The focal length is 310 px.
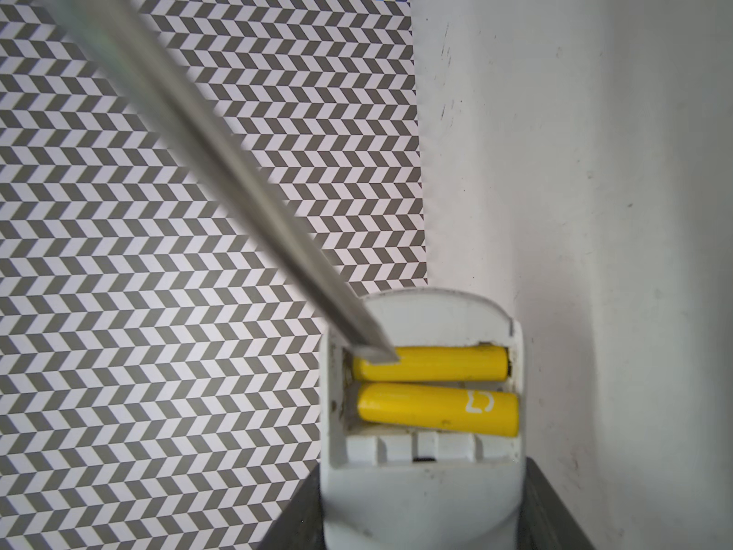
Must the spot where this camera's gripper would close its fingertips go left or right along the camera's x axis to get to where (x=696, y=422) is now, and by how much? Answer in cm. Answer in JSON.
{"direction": "right", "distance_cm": 7.4}

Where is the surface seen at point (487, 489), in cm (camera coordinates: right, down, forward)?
(2.8, 4.8, 6.6)

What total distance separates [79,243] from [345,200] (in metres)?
0.378

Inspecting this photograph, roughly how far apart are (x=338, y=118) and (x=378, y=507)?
1.763ft

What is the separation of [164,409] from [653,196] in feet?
1.937

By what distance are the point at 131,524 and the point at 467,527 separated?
60.6 cm

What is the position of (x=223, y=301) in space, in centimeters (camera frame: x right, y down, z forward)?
(-20.7, 4.3, 50.0)

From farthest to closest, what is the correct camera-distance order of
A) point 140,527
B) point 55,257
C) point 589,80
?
point 55,257 > point 140,527 > point 589,80

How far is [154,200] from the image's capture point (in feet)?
1.702

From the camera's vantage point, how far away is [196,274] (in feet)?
1.660

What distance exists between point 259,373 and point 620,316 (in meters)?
0.481

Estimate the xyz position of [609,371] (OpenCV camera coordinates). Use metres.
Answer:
(0.089, 0.033, 0.099)

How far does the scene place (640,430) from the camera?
0.280 ft

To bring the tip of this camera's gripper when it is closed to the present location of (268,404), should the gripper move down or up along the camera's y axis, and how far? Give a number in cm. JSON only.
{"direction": "down", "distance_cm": 12.8}

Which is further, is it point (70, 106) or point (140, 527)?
point (70, 106)

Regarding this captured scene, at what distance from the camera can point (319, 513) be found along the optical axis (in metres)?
0.075

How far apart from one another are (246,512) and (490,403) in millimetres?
542

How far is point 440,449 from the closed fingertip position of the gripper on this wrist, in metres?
0.026

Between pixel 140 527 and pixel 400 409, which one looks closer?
pixel 400 409

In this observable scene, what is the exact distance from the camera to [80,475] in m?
0.485

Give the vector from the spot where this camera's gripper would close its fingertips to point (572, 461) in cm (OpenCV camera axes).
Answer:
(7.9, 2.0, 3.3)

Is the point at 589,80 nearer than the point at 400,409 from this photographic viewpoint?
No

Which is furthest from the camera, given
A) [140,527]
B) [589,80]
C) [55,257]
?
[55,257]

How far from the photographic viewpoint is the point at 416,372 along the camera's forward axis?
0.076 meters

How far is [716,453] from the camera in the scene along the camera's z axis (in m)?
0.062

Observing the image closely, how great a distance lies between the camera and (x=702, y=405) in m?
0.066

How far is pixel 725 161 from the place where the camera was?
0.203 ft
